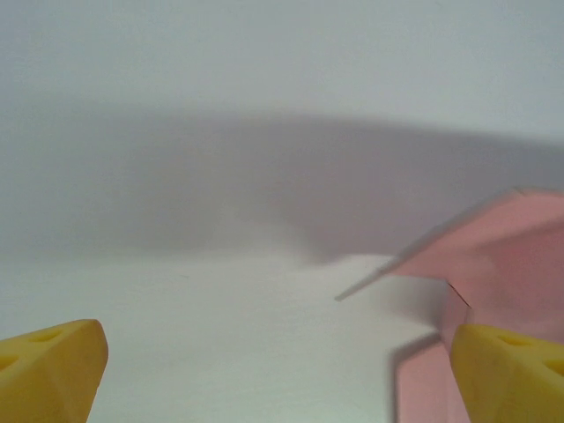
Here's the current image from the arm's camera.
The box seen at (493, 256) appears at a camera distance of 258 mm.
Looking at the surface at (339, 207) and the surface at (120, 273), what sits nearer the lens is the surface at (120, 273).
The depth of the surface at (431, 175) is 263 mm.
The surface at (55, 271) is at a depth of 190 mm.
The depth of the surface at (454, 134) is 278 mm.
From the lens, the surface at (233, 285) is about 211 mm away.
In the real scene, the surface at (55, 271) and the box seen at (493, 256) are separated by 294 mm, point to point.
